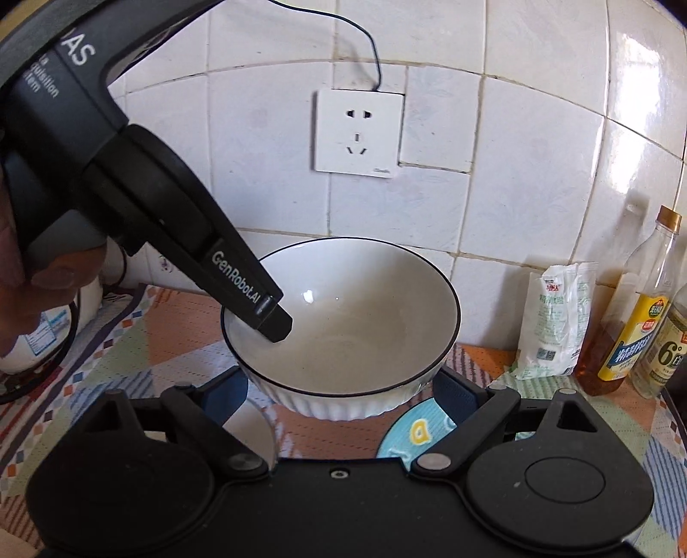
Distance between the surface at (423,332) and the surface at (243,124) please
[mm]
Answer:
It's about 312 millimeters.
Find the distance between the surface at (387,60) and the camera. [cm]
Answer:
The depth is 25.3 centimeters.
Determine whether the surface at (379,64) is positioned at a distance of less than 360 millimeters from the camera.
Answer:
Yes.
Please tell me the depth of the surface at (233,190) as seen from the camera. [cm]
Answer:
I'd say 36.9 centimeters.
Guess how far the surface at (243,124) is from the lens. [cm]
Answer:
It's about 31.9 centimeters away.
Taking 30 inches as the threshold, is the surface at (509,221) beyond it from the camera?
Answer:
No.
